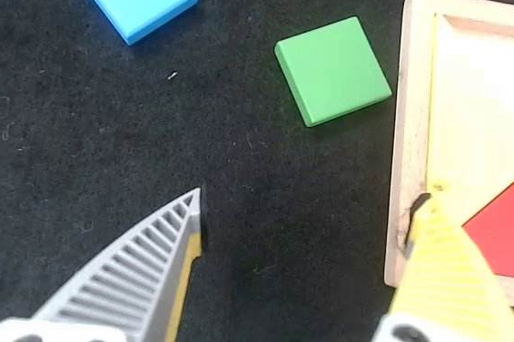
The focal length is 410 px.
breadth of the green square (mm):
35
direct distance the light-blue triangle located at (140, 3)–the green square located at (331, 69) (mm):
78
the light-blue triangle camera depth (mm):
159
